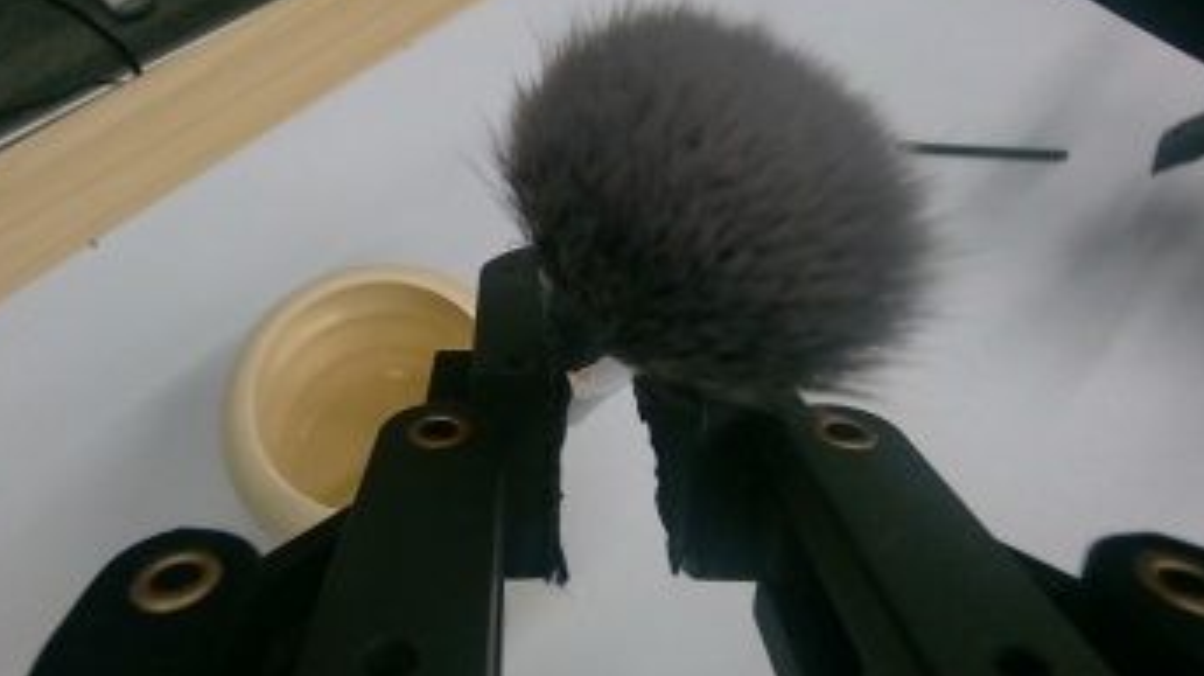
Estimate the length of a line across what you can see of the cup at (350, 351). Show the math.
Physical size: about 9.1 cm
Endpoints: (238, 497), (414, 270)
Size in pixels = sqrt((414 - 238)^2 + (497 - 270)^2) = 287 px
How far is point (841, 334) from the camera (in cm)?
6.8
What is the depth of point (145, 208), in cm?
37.7
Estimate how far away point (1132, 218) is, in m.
0.440
